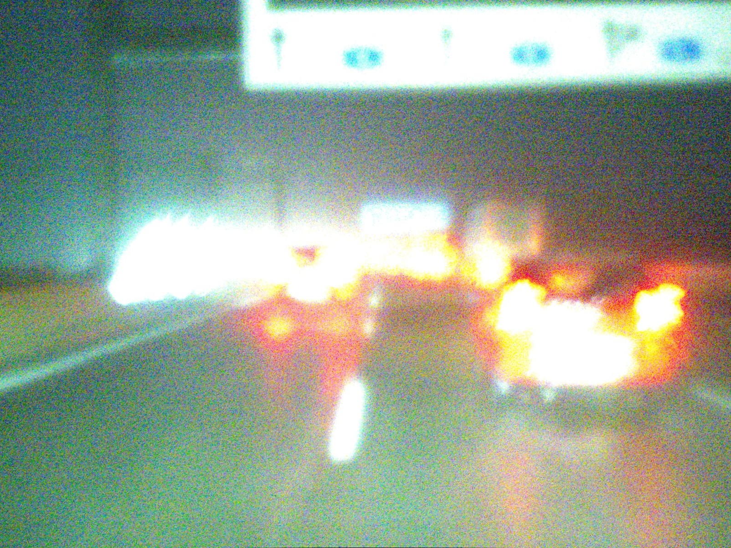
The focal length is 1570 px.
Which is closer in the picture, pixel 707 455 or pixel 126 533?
pixel 126 533

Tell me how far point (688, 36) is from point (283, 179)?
9.97m

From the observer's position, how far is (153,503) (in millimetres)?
9297

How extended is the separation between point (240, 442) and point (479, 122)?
81.9 ft

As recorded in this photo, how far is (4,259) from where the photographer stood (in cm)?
2457

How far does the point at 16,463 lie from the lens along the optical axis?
427 inches

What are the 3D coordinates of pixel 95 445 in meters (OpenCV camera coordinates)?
(-2.01, 1.27, 11.64)

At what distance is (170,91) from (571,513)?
93.6ft

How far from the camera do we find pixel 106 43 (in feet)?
122

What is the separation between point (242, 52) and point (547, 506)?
2814 cm

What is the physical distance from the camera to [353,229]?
3680 cm

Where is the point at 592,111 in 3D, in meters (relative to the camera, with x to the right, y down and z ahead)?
(5.28, -3.76, 36.38)

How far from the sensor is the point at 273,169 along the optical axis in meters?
36.7

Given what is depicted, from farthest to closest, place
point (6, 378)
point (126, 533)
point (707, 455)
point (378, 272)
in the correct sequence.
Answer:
point (378, 272), point (6, 378), point (707, 455), point (126, 533)

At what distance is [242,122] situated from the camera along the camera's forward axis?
1442 inches

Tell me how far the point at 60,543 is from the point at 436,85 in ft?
95.4

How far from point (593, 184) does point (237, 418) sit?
23.8 m

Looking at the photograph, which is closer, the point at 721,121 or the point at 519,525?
the point at 519,525

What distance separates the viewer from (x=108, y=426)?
42.4 feet

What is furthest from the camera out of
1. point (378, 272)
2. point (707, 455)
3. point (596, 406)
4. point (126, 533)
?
point (378, 272)

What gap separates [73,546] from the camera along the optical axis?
26.2 feet

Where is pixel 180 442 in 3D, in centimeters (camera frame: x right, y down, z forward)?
(-143, 130, 1214)

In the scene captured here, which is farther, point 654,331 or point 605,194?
point 605,194
